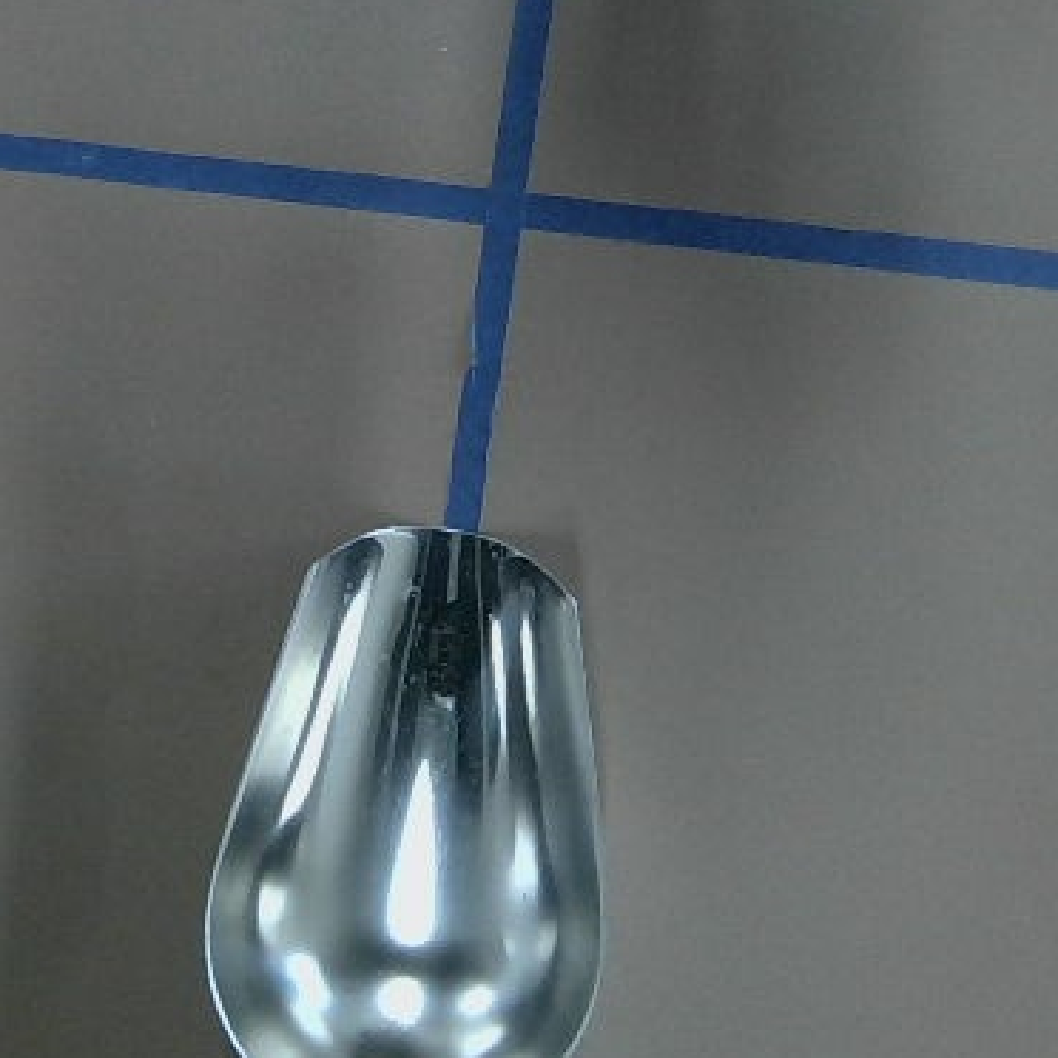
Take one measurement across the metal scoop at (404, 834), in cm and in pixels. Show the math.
Physical size ≈ 9.8 cm
Endpoints: (226, 834), (598, 834)
Size in pixels = 598 − 226 = 372 px
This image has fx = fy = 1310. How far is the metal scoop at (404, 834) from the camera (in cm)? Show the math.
Depth = focal length × physical size ÷ size in pixels = 1310 × 9.8 ÷ 372 = 34.5 cm
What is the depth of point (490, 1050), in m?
0.337
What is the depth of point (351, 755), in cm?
34.5
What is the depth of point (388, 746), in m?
0.345
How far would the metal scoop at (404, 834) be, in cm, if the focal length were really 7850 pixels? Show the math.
Depth = focal length × physical size ÷ size in pixels = 7850 × 9.8 ÷ 372 = 206.8 cm
